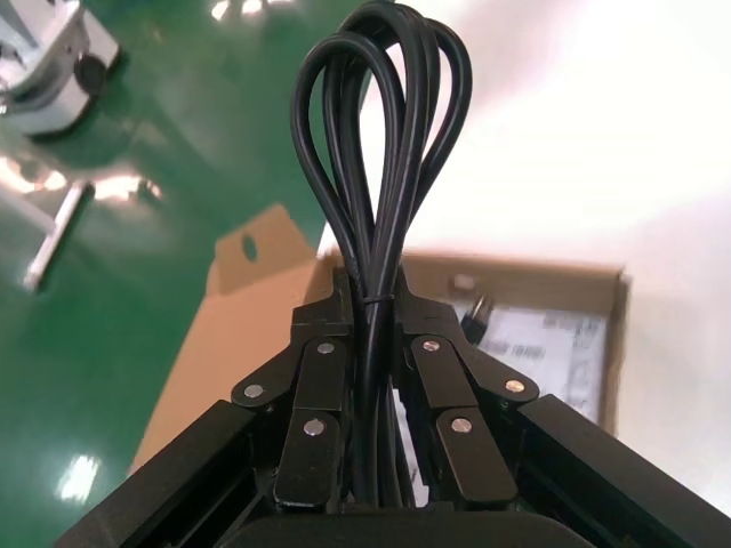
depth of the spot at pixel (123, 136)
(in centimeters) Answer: 196.8
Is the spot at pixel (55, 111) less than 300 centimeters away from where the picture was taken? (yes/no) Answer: yes
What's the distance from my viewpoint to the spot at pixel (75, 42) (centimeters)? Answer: 209.8
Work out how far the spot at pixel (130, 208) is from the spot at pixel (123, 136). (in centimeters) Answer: 41.7
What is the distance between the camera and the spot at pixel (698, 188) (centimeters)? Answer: 32.5
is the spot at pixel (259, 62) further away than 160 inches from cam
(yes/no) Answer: no
